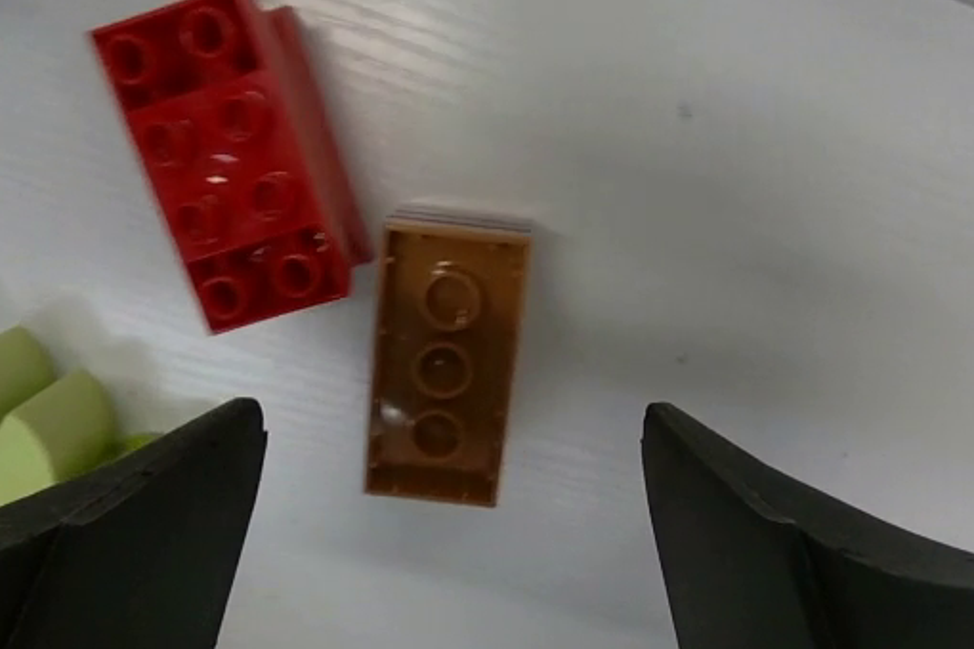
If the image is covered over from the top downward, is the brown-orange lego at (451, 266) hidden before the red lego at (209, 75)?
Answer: No
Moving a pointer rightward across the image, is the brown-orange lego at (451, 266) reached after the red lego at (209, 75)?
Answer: Yes
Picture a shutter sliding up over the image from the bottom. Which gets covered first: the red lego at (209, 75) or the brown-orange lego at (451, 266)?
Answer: The brown-orange lego
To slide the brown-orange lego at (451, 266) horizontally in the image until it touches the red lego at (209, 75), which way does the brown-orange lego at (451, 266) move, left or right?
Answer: Left
